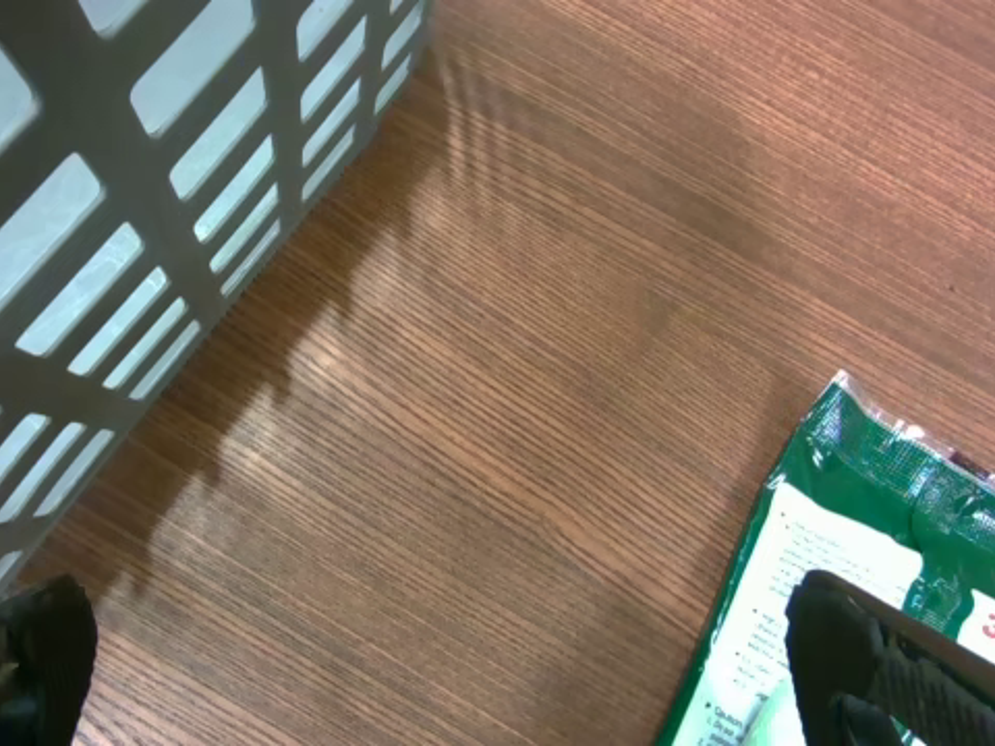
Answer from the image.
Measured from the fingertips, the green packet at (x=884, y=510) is 20.6 cm away.
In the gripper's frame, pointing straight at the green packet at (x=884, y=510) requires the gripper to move down.
